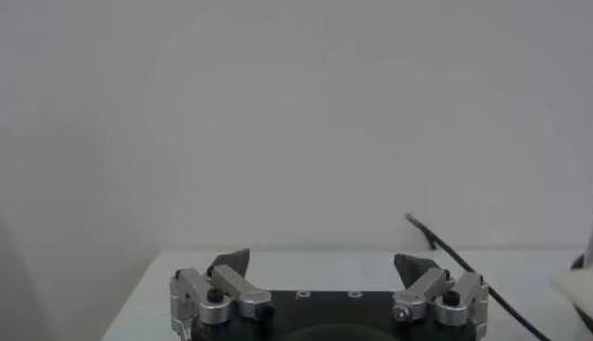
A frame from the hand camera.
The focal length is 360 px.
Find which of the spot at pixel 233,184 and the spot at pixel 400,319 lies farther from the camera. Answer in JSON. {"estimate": "spot at pixel 233,184"}
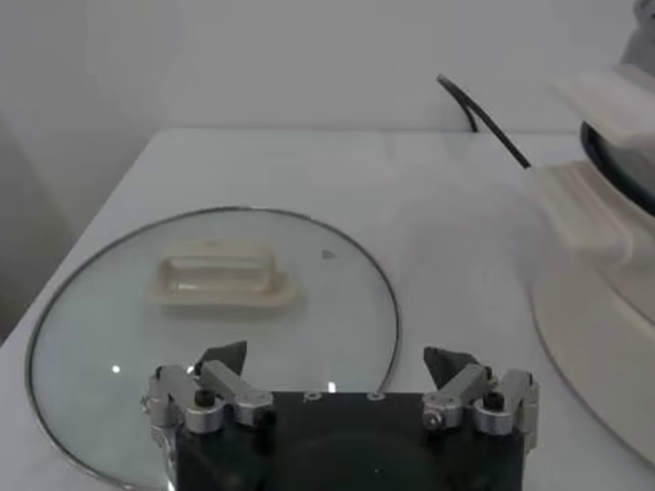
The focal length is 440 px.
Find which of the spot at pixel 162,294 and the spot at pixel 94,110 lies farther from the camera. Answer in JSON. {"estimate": "spot at pixel 94,110"}
